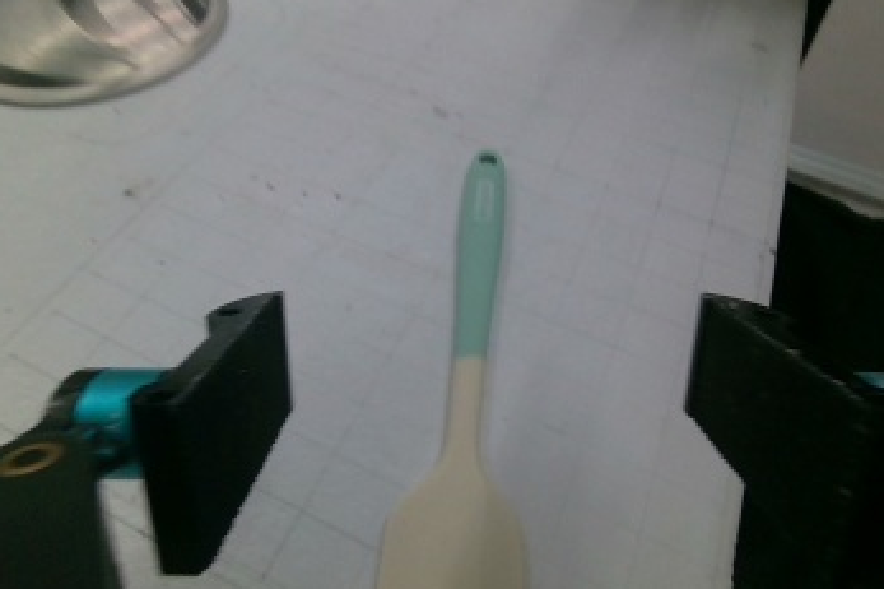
Comparing the spatula with the green handle, the object at greater depth is the green handle.
The green handle has a width of 16mm.
